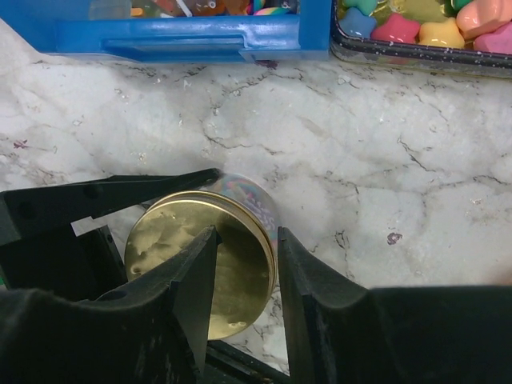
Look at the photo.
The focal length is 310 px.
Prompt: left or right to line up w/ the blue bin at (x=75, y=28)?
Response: left

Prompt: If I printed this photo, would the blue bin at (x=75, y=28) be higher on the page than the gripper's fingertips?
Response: yes

